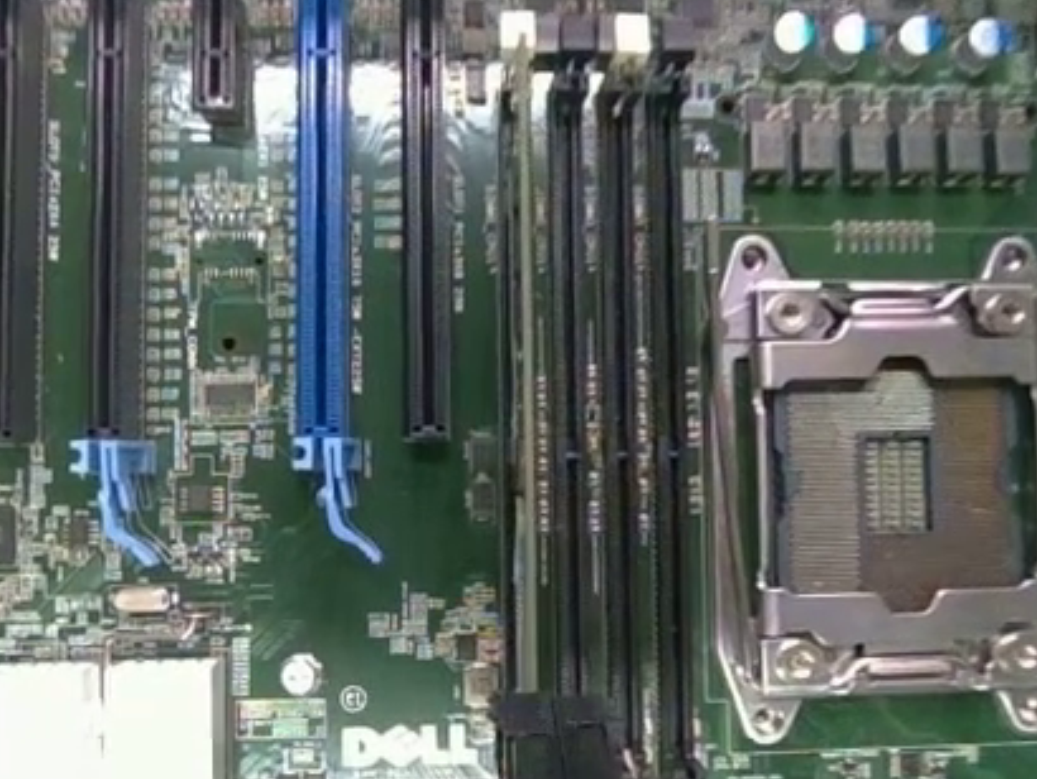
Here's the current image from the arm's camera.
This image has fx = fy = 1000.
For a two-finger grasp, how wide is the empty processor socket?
About 5.2 cm across.

